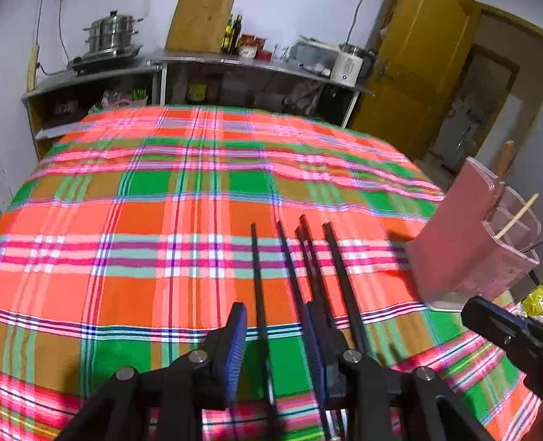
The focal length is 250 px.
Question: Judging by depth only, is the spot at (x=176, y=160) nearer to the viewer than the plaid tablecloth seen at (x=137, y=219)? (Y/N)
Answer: N

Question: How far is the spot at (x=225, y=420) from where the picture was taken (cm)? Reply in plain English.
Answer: That's 11.2 cm.

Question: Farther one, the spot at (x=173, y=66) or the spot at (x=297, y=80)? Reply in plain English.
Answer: The spot at (x=297, y=80), by depth.

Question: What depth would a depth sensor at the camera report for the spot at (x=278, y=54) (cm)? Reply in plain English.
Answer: I'd estimate 127.1 cm.

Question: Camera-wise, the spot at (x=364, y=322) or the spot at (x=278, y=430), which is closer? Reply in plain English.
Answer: The spot at (x=278, y=430) is closer.

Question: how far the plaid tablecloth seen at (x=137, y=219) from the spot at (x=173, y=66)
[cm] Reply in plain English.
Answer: Just about 123.9 cm.

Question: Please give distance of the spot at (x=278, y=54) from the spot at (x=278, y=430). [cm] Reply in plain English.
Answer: Close to 164.0 cm.

